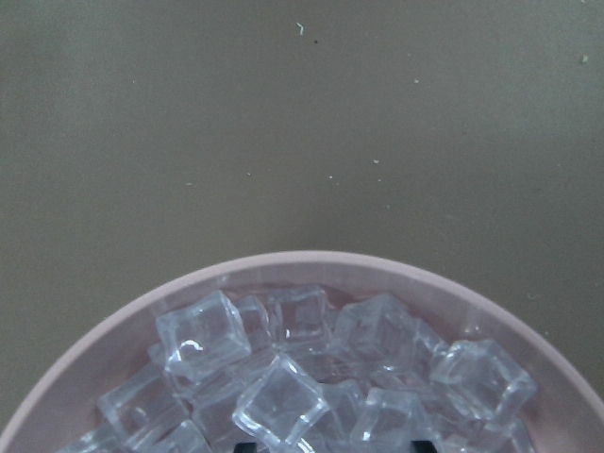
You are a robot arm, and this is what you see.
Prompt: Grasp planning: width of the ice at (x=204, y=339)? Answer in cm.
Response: Approximately 2.7 centimetres.

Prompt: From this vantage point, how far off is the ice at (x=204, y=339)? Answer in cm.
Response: Approximately 14.8 centimetres.

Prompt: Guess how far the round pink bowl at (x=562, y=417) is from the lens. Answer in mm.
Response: Approximately 137 millimetres.

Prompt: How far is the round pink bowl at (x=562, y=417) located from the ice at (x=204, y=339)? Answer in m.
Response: Approximately 0.117 metres.

